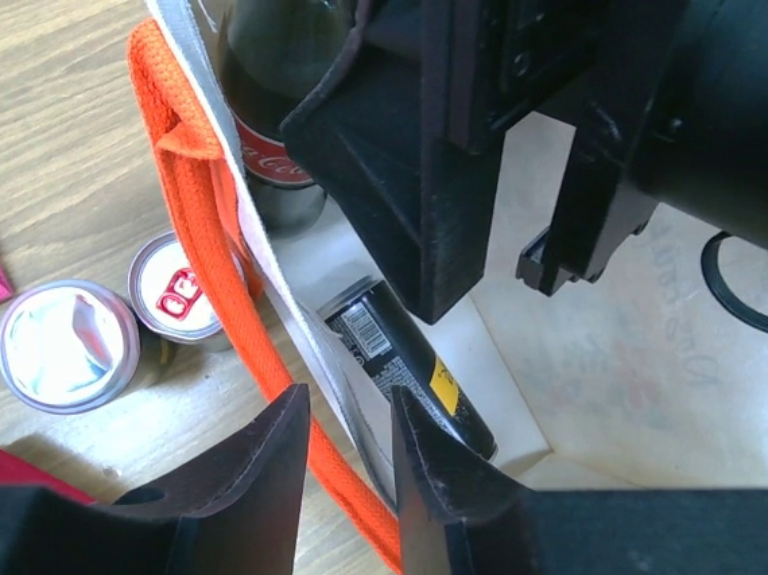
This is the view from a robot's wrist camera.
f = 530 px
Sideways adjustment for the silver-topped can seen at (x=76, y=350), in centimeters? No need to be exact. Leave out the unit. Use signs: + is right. -11
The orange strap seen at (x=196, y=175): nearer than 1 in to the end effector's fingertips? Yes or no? No
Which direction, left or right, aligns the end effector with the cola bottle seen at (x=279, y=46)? left
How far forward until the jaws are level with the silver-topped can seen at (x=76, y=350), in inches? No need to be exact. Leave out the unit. 2
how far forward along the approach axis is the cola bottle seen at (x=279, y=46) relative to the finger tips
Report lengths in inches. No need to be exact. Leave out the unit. 4
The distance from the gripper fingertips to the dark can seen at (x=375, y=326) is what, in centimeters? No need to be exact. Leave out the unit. 19
